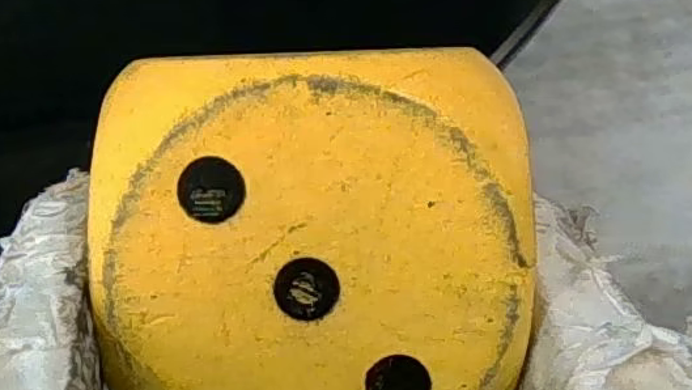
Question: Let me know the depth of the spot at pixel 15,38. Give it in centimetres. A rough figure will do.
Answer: 36 centimetres

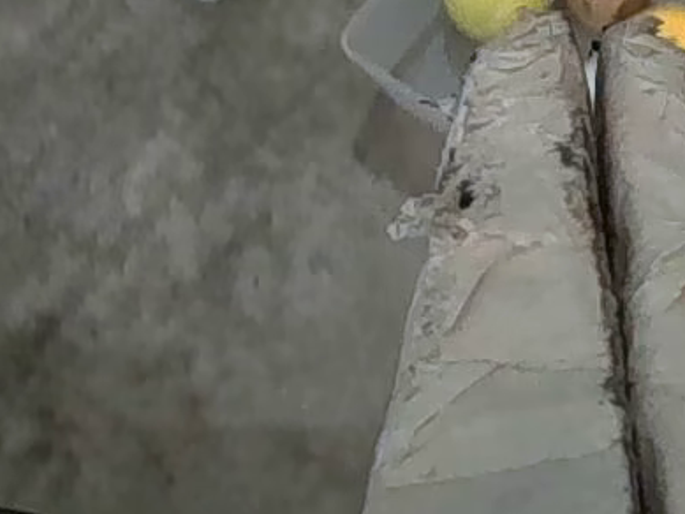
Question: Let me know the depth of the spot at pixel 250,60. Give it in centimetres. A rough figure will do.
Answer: 71 centimetres

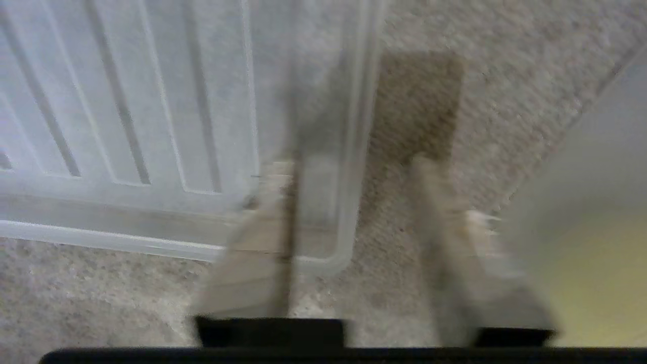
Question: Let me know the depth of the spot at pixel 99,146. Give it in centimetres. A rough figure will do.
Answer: 15 centimetres

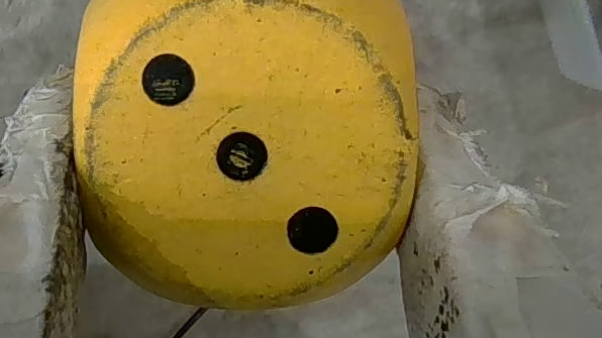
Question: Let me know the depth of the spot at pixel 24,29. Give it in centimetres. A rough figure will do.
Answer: 49 centimetres

